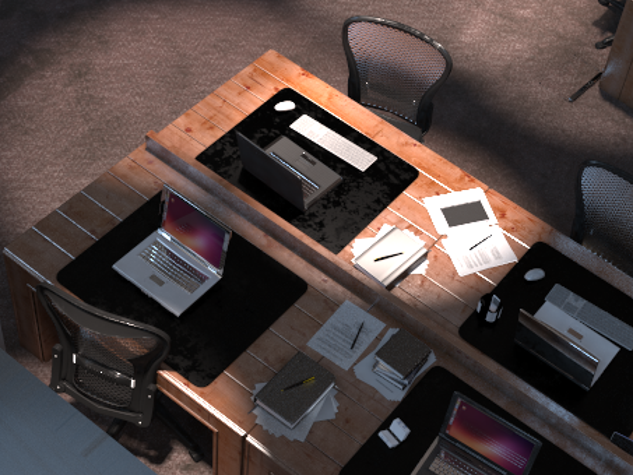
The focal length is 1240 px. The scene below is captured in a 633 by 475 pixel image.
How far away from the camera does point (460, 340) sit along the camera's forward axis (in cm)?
522

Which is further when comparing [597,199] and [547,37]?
[547,37]

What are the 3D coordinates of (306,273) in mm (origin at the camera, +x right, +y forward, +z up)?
(-39, 5494, -154)

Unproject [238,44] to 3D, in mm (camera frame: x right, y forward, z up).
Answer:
(-464, 7412, 1154)

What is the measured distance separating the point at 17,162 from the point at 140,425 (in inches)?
78.6

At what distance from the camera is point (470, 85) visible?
24.0ft

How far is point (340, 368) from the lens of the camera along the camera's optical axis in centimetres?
521

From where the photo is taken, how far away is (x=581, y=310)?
5.43m

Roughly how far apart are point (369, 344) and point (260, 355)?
46cm

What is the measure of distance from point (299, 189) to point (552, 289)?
1213mm

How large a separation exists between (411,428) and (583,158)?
8.51ft

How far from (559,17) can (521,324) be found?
10.7 feet

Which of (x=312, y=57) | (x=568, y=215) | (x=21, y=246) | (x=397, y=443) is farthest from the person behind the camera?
(x=312, y=57)

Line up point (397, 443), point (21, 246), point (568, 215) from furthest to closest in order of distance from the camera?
point (568, 215) > point (21, 246) > point (397, 443)

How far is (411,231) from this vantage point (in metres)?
5.67

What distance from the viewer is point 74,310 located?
4.97 m

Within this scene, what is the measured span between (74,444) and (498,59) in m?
6.66

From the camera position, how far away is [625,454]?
4.93m

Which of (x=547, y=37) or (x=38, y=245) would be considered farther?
(x=547, y=37)

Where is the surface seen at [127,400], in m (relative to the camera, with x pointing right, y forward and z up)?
(-0.78, 5.35, -0.67)

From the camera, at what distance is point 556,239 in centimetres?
570

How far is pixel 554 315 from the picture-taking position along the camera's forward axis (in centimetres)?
537
